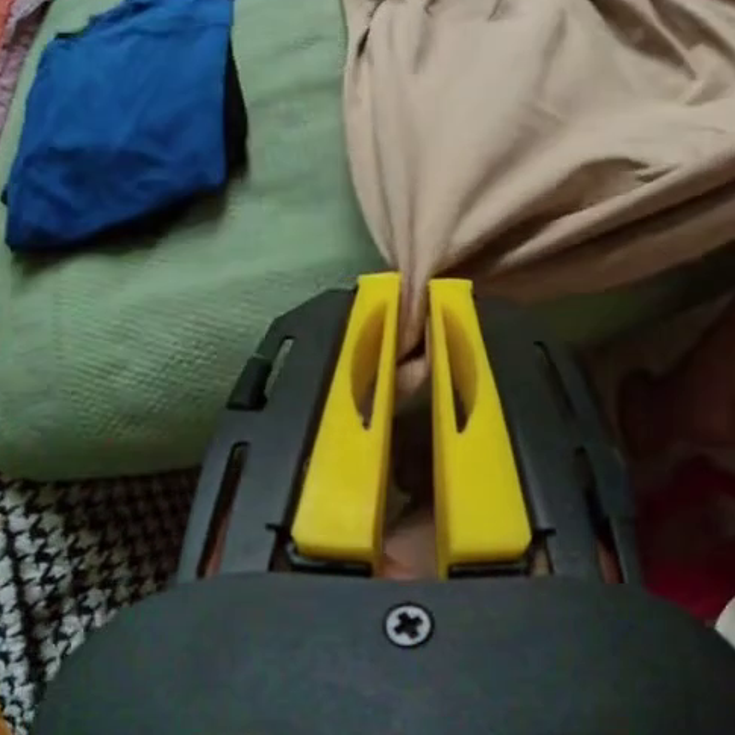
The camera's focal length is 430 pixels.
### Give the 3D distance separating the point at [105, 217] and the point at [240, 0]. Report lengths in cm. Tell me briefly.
It comes to 34.3 cm.

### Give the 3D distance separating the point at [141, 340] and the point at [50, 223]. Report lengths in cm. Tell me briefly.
It comes to 19.6 cm.

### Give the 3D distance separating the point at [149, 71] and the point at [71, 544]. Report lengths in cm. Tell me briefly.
It comes to 62.2 cm.

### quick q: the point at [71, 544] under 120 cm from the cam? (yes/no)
yes

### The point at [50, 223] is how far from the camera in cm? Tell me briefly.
I'd say 40.6 cm.

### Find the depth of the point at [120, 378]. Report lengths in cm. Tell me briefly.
40.8 cm, roughly.

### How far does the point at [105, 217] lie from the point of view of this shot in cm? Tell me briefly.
Depth: 40.5 cm.

